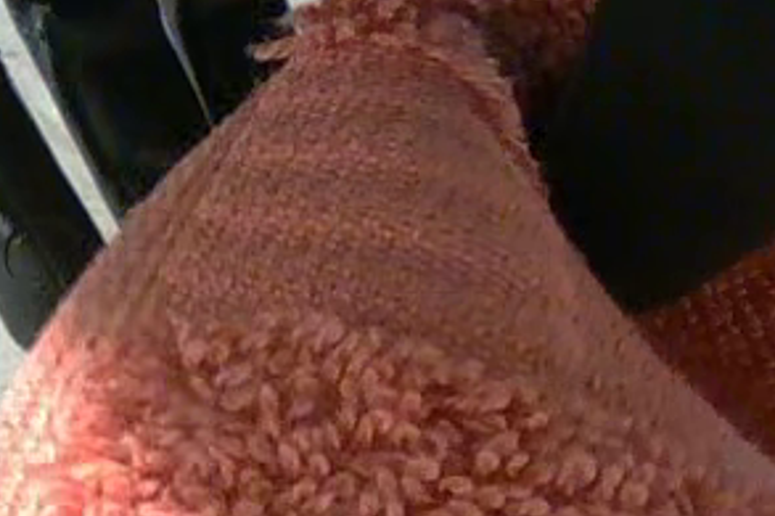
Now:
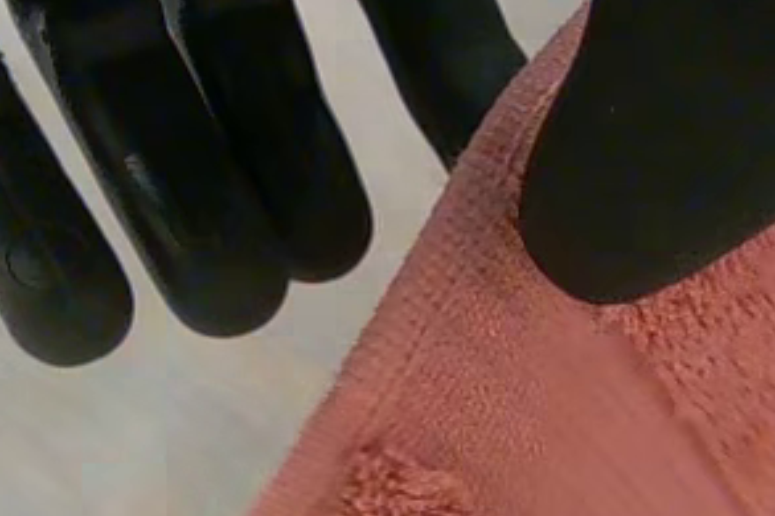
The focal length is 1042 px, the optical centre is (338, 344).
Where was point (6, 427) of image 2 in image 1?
out of view
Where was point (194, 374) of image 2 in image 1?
out of view
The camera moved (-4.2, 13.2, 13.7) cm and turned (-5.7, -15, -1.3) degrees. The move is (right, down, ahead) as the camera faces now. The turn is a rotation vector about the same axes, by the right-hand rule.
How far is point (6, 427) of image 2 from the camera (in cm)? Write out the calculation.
In image 1: out of view, so can't triangulate
Estimated depth ≈ 55.6 cm
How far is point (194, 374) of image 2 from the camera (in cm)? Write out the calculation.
In image 1: out of view, so can't triangulate
Estimated depth ≈ 54.5 cm
